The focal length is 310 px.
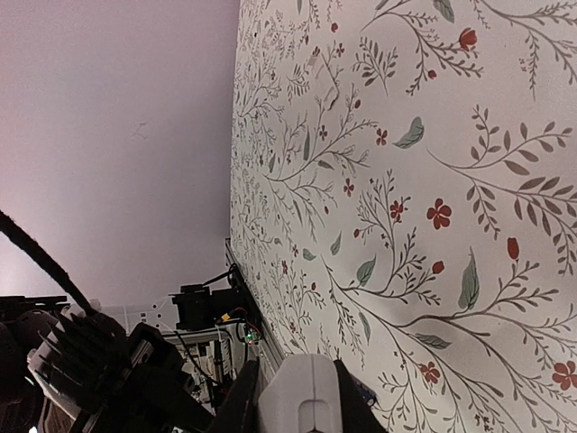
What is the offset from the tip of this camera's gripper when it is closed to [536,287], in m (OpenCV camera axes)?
(0.103, -0.022, 0.005)

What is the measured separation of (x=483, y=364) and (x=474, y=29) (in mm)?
167

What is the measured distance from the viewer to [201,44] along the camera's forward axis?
595mm

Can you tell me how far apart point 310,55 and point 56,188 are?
652mm

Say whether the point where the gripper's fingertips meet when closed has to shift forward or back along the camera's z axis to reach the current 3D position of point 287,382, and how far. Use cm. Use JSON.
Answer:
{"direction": "back", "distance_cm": 3.0}

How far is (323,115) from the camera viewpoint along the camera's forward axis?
26.5 centimetres

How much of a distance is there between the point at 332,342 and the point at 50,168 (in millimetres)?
697

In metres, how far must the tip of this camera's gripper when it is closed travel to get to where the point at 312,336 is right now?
0.241

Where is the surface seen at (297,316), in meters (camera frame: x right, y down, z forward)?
(0.008, 0.121, 0.356)

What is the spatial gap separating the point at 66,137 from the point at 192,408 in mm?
675

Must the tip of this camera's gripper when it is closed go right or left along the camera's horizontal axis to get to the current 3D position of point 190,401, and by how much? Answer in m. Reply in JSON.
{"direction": "left", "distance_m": 0.054}

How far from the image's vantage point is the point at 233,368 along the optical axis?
2.891 ft

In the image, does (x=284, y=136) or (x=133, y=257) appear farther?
(x=133, y=257)

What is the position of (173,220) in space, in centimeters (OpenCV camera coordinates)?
(-28.4, 1.3, 71.4)

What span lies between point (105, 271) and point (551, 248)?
841 millimetres

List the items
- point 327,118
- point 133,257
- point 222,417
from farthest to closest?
point 133,257 > point 327,118 > point 222,417

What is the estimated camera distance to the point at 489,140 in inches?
4.64

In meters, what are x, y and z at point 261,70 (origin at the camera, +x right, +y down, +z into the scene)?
(-0.042, -0.217, 0.427)

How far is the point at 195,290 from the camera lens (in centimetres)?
54.8

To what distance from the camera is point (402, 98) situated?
17.0 centimetres

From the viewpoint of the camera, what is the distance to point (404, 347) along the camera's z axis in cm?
18.1

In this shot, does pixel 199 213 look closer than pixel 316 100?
No

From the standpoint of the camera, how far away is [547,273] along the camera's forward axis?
0.307 ft

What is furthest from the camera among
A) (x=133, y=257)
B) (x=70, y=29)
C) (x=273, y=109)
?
(x=133, y=257)

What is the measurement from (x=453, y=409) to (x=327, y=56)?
0.931 ft

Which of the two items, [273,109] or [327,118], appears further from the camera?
[273,109]

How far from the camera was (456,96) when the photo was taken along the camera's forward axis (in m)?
0.132
